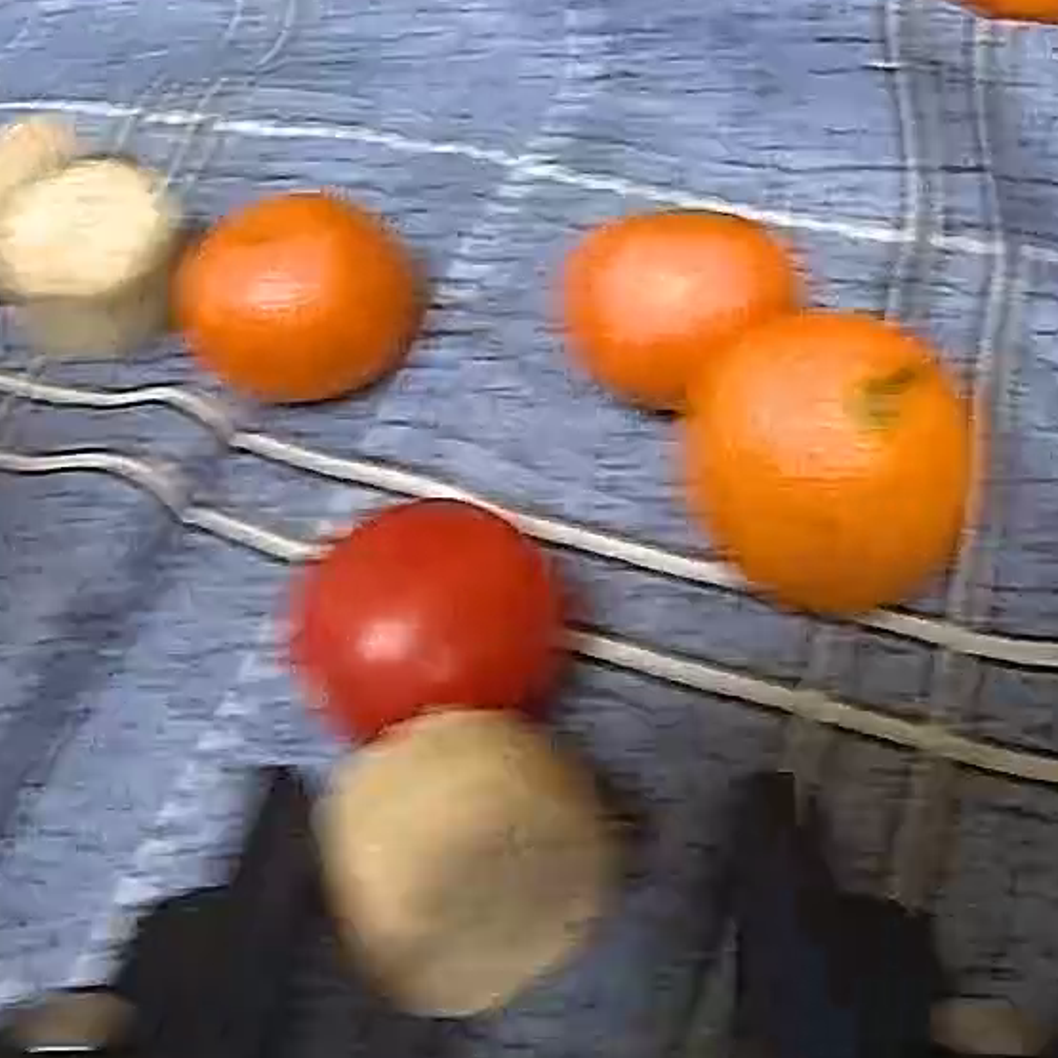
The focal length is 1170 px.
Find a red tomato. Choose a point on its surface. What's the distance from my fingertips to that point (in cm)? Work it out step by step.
Where the fingertips would meet: at (524, 817), depth ≈ 12.9 cm
Red tomato: at (433, 603), depth ≈ 12.4 cm
Forward = object depth - fingertip depth = 12.4 - 12.9 = -0.5 cm
Right of the fingertips ≈ -1.0 cm
Down from the fingertips ≈ -2.5 cm
Straight-line distance = sqrt(forward^2 + right^2 + down^2) = sqrt((-0.5)^2 + (-1.0)^2 + (-2.5)^2) = 2.7 cm
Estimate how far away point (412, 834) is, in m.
0.107
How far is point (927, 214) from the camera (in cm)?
17.9
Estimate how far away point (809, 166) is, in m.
0.192
